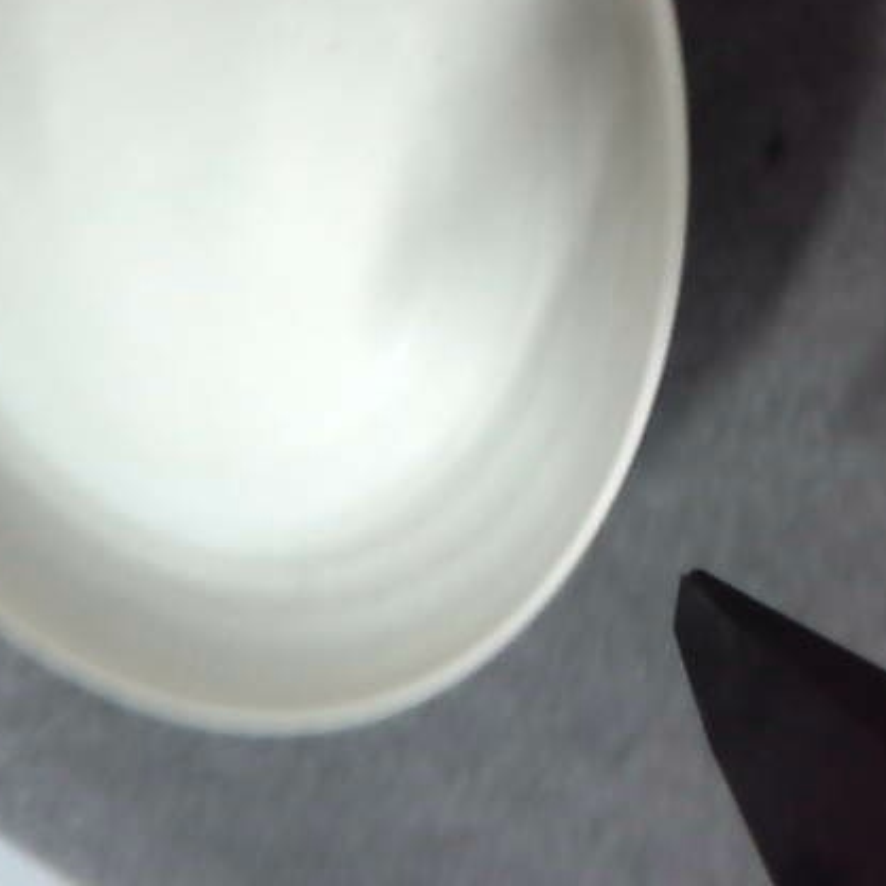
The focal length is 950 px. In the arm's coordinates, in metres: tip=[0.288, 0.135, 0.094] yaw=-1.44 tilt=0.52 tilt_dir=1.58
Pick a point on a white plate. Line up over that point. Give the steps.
White plate: at (225, 251)
Spot straight below the gripper: (498, 447)
Gap right in the image: about -0.057 m
Gap up in the image: about 0.031 m
Image right, in the arm's axes = (cos(yaw), sin(yaw)) = (cos(-1.44), sin(-1.44)) = (0.130, -0.991)
Image up, in the arm's axes = (-sin(yaw), cos(yaw)) = (0.991, 0.130)
Move = gap right * image right + gap up * image up = -0.057 * (0.130, -0.991) + 0.031 * (0.991, 0.130) = (0.023, 0.061) m
Target = tip + move = (0.288, 0.135) + (0.023, 0.061) = (0.311, 0.196) m
Distance to move = sqrt(0.023^2 + 0.061^2) = 0.065 m
Lined up before moving (within 0.02 m)? 0.065 >= 0.02, so no
